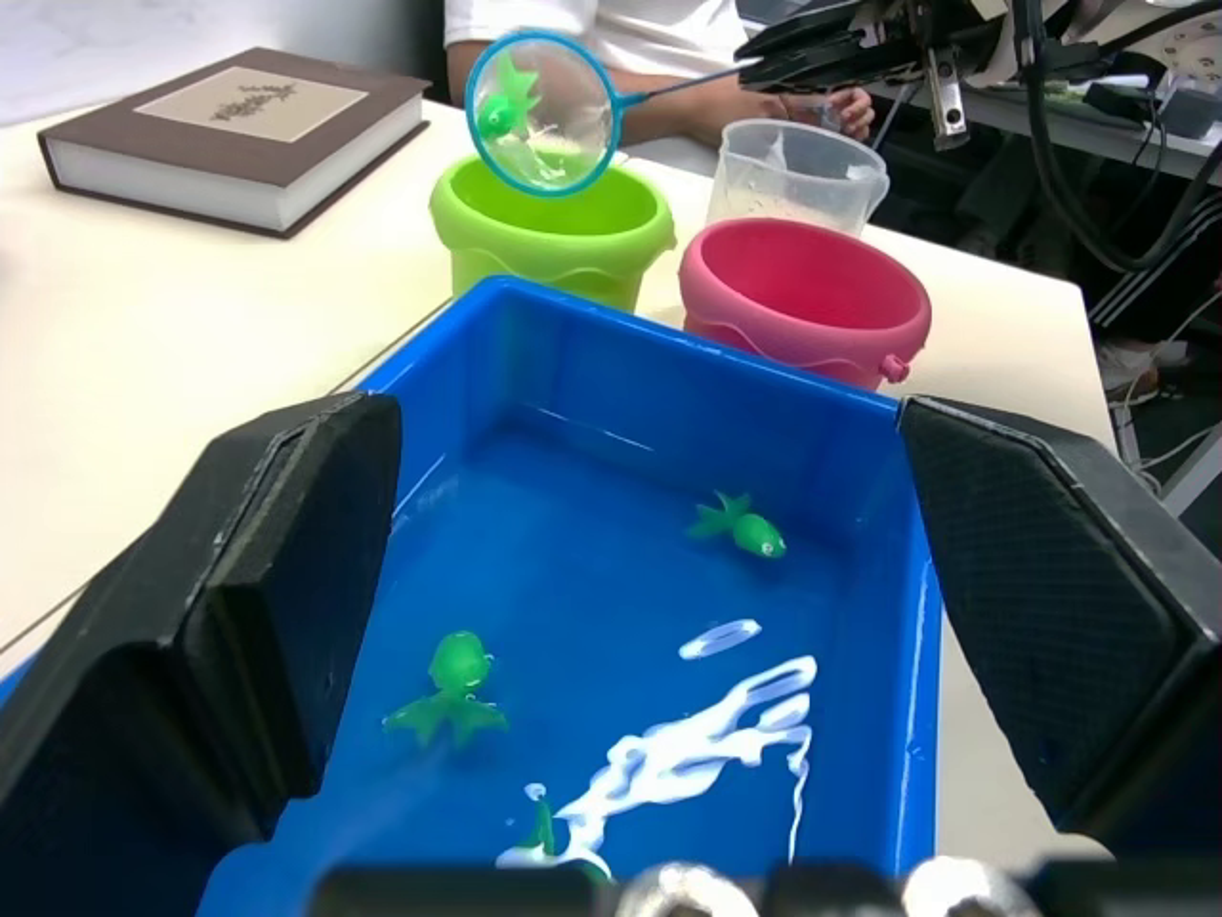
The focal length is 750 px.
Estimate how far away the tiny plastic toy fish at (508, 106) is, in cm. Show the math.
Real size ≈ 3.1 cm
Endpoints: (497, 138), (521, 71)
Apparent size = √((521 − 497)² + (138 − 71)²) = 71 px
Distance from the camera = focal length × real size ÷ apparent size = 750 × 3.1 ÷ 71 = 32.7 cm
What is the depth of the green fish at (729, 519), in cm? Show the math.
Real size ≈ 3.5 cm
Endpoints: (698, 510), (780, 534)
Apparent size = √((780 − 698)² + (534 − 510)²) = 85 px
Distance from the camera = focal length × real size ÷ apparent size = 750 × 3.5 ÷ 85 = 30.9 cm
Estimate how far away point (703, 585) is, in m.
0.28
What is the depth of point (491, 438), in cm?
32.7
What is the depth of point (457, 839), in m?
0.20
